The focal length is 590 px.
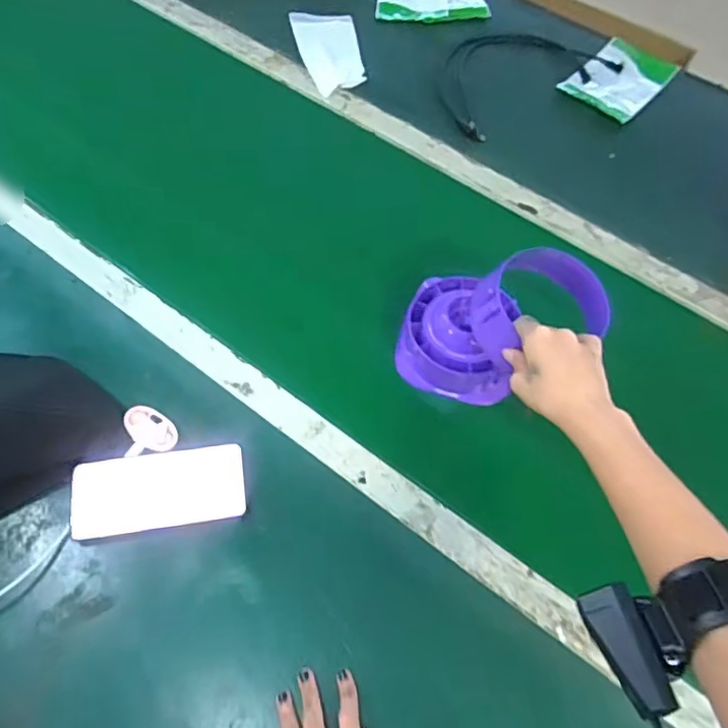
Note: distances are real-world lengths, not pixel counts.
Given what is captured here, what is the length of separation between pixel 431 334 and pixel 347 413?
10.35 inches

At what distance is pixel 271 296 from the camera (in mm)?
880

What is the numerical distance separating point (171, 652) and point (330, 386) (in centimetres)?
43.3

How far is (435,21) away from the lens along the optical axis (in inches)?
40.36

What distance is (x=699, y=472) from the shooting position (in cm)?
82.7

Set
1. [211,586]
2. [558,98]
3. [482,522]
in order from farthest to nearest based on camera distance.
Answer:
[558,98], [482,522], [211,586]

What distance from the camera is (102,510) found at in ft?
1.86

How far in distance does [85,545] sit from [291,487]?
0.648 feet

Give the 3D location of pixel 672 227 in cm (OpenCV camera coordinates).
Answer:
(44.4, -19.7, 85.6)

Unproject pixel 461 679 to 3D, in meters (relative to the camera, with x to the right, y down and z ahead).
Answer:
(0.086, 0.280, 0.528)

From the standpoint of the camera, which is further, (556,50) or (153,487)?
(556,50)

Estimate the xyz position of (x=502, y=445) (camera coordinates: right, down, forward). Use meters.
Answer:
(0.184, 0.109, 0.790)

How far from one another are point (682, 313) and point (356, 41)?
0.65 meters

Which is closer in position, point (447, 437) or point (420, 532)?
point (420, 532)

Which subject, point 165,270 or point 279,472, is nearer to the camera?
point 279,472

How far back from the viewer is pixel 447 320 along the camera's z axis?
650mm

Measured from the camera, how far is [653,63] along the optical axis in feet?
3.24

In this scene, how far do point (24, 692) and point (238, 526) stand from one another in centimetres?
21.4

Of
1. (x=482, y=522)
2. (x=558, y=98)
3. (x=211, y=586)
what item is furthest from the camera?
(x=558, y=98)

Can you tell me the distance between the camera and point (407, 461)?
2.810ft

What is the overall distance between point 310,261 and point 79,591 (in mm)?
527

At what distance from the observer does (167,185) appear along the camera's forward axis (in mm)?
822

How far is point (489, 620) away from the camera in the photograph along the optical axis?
546 mm
